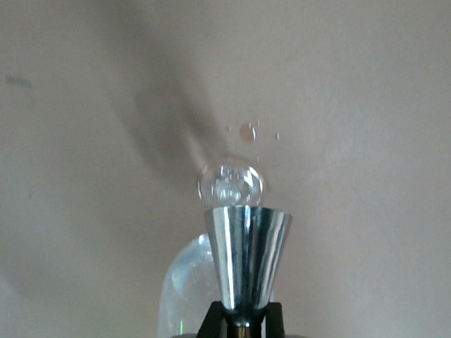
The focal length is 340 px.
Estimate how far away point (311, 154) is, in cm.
33.1
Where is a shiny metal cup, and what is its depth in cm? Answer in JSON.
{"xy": [247, 235], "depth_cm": 14.1}
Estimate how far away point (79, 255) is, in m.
0.397
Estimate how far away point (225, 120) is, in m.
0.309
